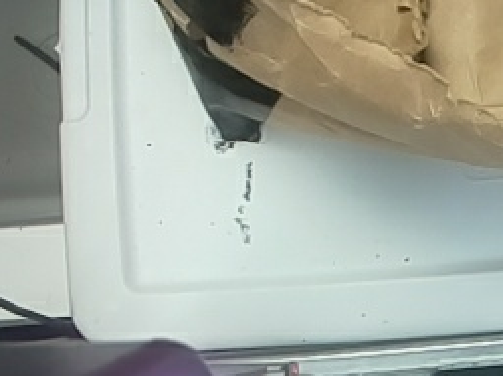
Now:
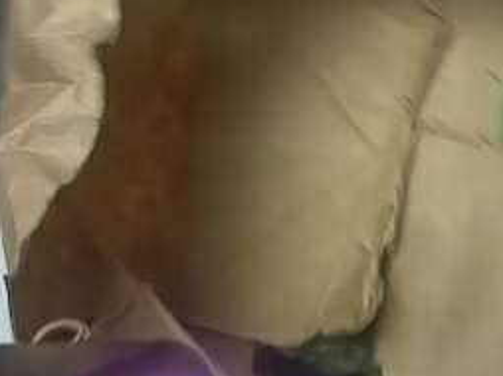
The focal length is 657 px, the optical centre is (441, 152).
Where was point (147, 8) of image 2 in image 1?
out of view
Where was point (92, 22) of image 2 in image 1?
out of view
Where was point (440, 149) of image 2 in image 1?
out of view
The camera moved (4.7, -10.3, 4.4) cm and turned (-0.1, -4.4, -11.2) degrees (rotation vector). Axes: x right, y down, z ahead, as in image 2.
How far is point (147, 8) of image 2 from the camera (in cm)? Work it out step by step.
Match in image 1: out of view, so can't triangulate
Estimated depth ≈ 24.5 cm
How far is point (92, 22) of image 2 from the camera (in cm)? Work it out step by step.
Match in image 1: out of view, so can't triangulate
Estimated depth ≈ 16.5 cm
